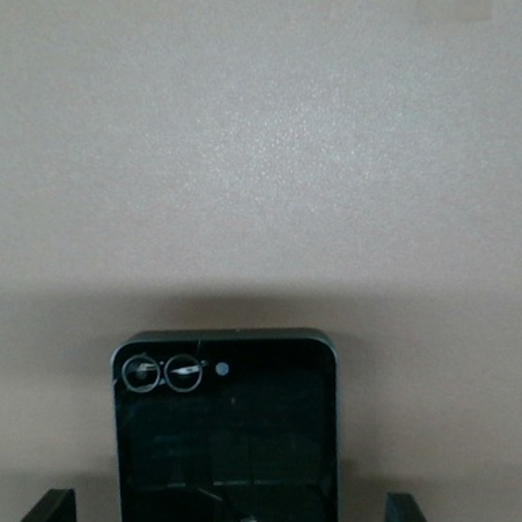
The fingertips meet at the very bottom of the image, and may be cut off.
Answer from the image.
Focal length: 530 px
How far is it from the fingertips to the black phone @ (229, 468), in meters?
0.017

